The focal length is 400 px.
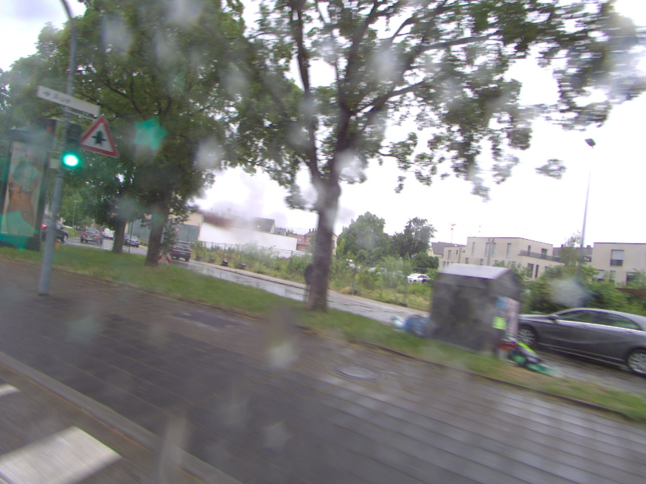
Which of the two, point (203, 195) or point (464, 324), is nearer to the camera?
point (464, 324)

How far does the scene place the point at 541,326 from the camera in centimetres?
1149

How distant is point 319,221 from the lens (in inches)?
367

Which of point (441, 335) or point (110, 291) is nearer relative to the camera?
point (441, 335)

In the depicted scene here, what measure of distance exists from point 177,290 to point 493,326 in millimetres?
7028

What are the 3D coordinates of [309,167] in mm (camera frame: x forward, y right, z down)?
(9350, -328, -1662)

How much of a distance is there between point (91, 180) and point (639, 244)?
2581 inches

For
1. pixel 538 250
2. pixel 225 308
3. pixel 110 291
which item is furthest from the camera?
pixel 538 250

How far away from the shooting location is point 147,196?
14.9m

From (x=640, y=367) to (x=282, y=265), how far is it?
1868 inches

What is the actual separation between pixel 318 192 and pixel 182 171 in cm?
710

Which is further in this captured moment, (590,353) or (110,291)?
(590,353)

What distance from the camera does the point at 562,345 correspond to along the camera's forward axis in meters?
11.1

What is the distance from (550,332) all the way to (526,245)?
6288 centimetres

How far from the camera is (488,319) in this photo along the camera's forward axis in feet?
24.4

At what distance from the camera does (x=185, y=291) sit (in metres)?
9.98

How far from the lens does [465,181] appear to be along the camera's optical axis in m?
8.85

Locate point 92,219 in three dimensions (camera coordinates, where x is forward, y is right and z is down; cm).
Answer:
(2180, -1275, -120)

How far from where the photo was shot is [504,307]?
26.0 ft

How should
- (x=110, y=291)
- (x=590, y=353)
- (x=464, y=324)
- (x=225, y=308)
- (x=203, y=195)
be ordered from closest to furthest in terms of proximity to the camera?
(x=464, y=324), (x=225, y=308), (x=110, y=291), (x=590, y=353), (x=203, y=195)

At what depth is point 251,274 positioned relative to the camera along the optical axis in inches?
1152

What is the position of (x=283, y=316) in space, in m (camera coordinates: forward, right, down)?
(7.76, -0.78, 1.42)

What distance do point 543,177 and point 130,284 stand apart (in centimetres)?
934
